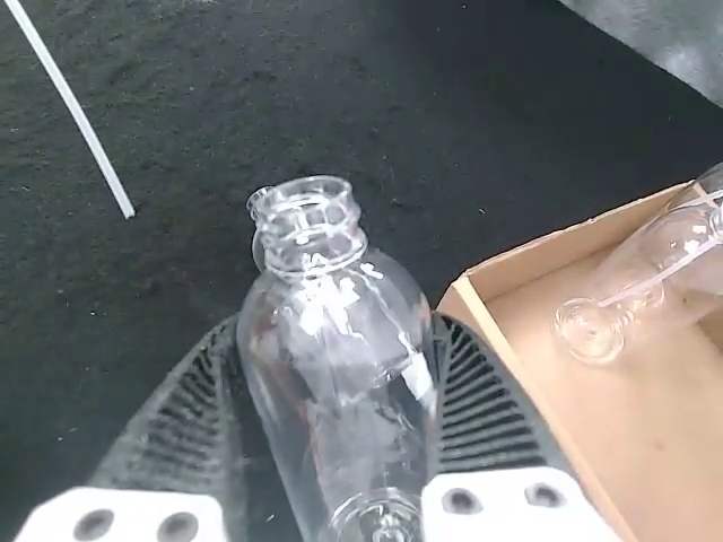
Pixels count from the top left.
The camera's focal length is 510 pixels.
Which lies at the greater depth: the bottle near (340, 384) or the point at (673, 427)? point at (673, 427)
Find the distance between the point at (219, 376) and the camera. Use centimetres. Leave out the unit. 11.0
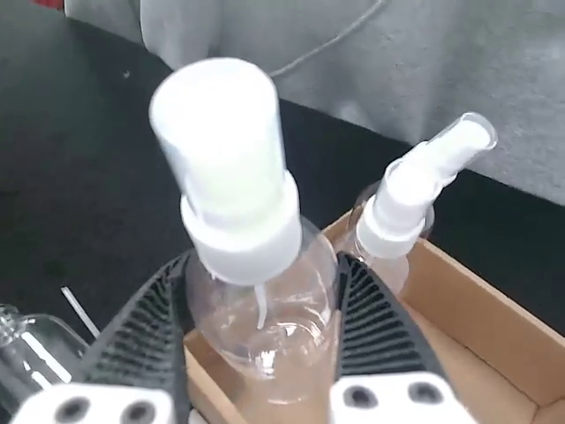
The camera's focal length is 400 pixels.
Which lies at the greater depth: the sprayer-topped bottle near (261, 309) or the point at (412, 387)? sprayer-topped bottle near (261, 309)
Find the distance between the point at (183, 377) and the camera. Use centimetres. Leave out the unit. 9.1
